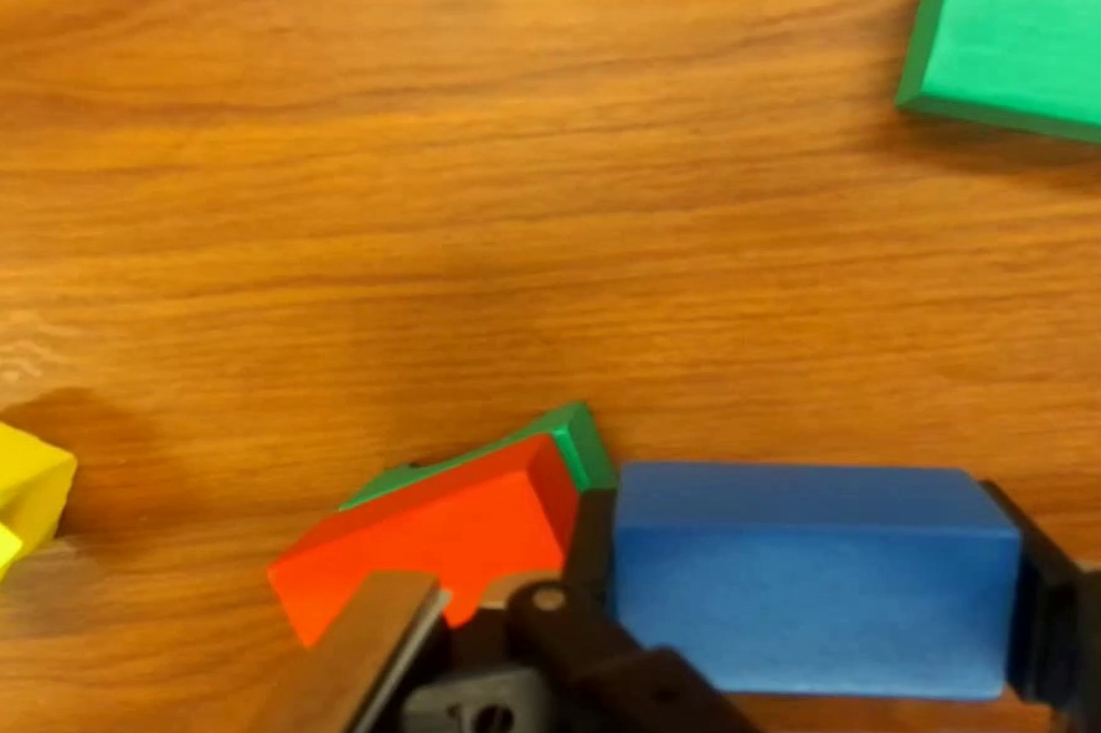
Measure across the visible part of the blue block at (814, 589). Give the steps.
Physical size: about 3.9 cm
Endpoints: (811, 694), (818, 466)
Apparent size = sqrt((818 - 811)^2 + (694 - 466)^2) = 228 px
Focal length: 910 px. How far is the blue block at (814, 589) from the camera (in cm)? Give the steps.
Distance = focal length * physical size / apparent size = 910 * 3.9 / 228 = 15.6 cm
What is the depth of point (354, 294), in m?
0.23
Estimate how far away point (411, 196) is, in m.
0.23
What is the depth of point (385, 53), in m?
0.22
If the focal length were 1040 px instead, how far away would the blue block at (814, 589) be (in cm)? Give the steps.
Distance = focal length * physical size / apparent size = 1040 * 3.9 / 228 = 17.8 cm
